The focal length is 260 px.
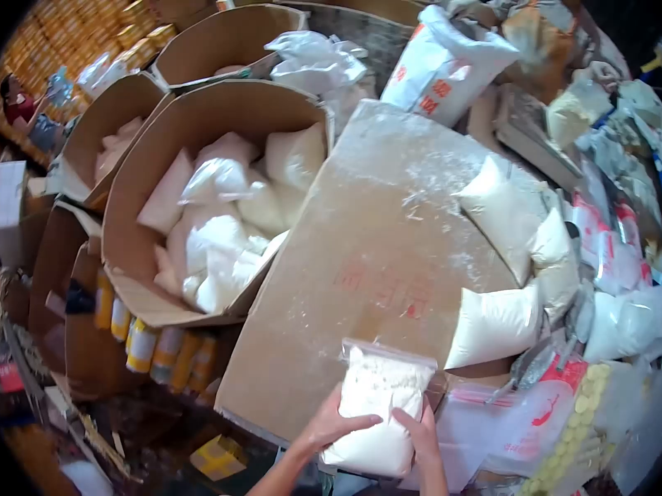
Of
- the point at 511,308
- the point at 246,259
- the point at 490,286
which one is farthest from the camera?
the point at 246,259

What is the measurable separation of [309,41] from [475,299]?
985mm

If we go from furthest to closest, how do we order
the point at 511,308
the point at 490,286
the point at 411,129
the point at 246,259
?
the point at 246,259, the point at 411,129, the point at 490,286, the point at 511,308

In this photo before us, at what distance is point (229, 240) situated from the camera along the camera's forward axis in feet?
2.777

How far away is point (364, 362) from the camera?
411mm

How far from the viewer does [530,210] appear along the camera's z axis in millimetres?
510

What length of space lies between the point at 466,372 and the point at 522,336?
0.154 m

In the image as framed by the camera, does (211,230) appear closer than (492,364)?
No

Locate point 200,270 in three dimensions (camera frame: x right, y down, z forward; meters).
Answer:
(-0.489, 0.086, 0.863)

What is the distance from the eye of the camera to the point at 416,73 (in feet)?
1.980

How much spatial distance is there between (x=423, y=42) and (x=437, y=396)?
37.37 inches

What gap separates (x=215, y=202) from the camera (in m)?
0.828

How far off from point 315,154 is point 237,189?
0.285 meters

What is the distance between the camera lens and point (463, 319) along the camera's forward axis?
45.2 centimetres

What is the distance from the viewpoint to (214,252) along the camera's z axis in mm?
745

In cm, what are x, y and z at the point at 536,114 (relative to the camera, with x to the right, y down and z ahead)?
(64.9, -42.5, 52.5)

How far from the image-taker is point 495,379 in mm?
440

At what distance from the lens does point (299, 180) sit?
903 millimetres

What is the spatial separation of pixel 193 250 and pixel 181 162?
329 mm

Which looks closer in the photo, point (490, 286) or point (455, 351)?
point (455, 351)

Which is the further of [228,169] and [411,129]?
[228,169]

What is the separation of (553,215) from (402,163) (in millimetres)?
452

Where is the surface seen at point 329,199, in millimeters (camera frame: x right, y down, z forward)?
(-4, -108, 563)
